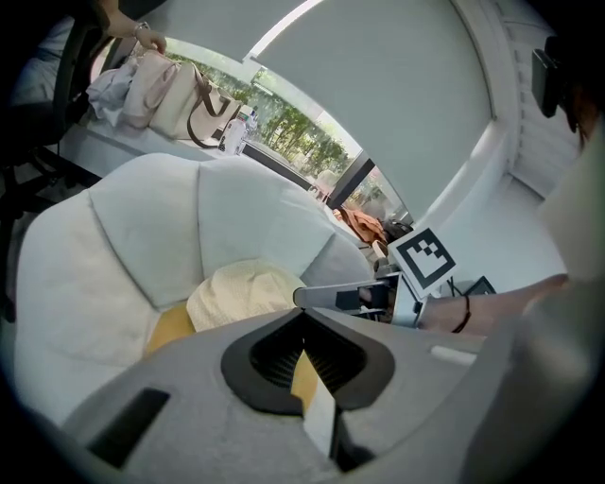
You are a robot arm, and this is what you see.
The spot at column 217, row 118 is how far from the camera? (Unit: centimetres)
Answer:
39.7 centimetres
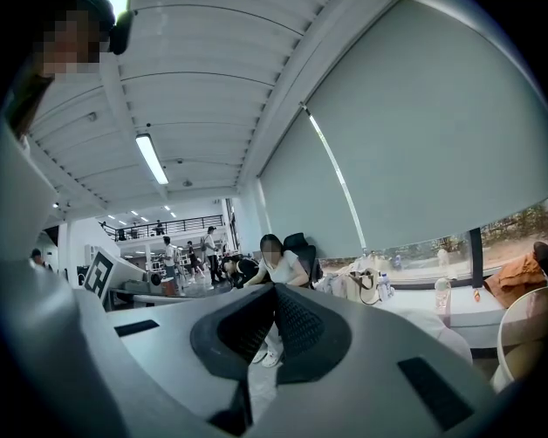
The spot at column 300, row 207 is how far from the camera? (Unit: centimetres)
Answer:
172.6 centimetres
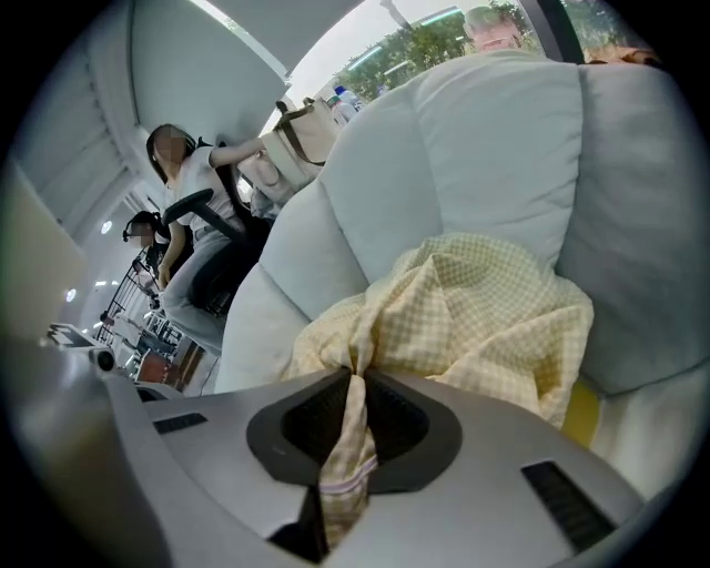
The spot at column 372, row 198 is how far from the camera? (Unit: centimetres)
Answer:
25.1 centimetres
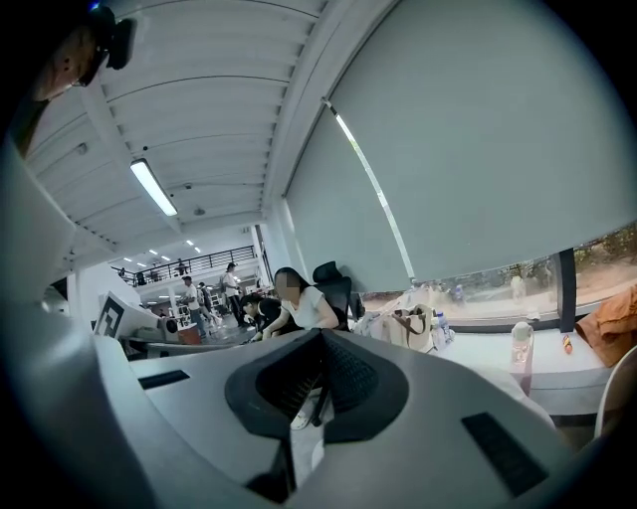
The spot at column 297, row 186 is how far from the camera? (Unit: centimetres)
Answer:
208.6 centimetres
